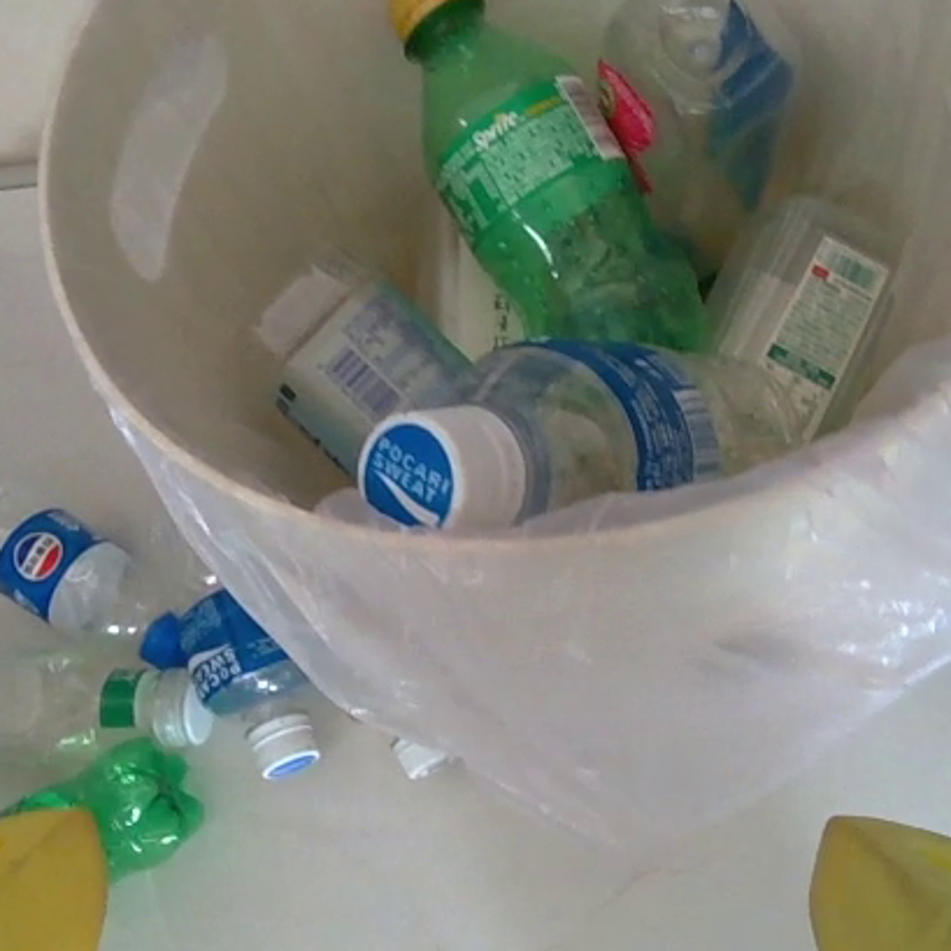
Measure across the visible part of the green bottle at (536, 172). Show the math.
True size ~ 5.7 cm
Edge pixels: (457, 219), (608, 132)
Size in the image = sqrt((608 - 457)**2 + (219 - 132)**2) = 174 px
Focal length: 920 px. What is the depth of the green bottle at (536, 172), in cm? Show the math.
Depth = focal length * true size / size in the image = 920 * 5.7 / 174 = 30.1 cm
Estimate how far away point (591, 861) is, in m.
0.428
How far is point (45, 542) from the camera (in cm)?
49.1
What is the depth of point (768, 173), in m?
0.333
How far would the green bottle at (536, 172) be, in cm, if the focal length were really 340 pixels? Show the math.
Depth = focal length * true size / size in the image = 340 * 5.7 / 174 = 11.1 cm
